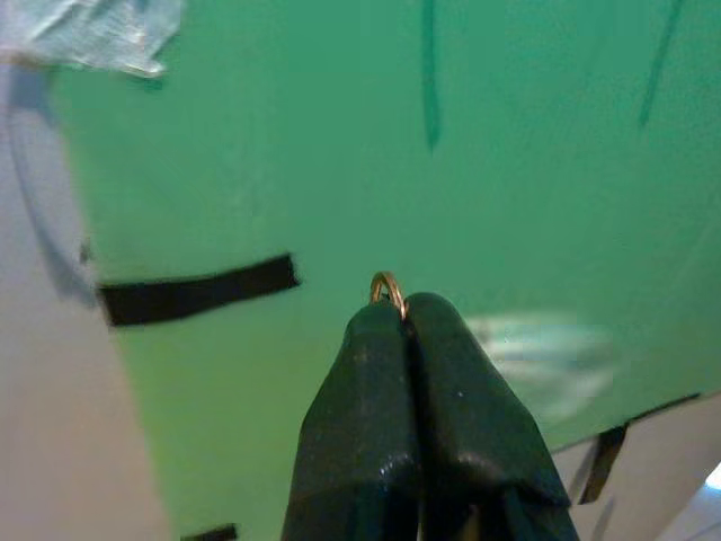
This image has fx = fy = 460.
Of the two, the surface at (193, 512) and the surface at (46, 463), the farther is the surface at (193, 512).
From where the picture was taken, the surface at (599, 248) is about 0.238 m away.
From the viewpoint of this photo, the surface at (513, 283) is 0.226 m away.
A straight line from the surface at (513, 283) to the surface at (67, 410) would be 0.199 m long.
The Euclidean distance from the surface at (240, 378) to the surface at (599, 248) measures 0.189 m.
The z-distance from the camera to the surface at (240, 378) is 0.192 m.
The surface at (637, 269) lies at roughly 0.263 m from the camera.
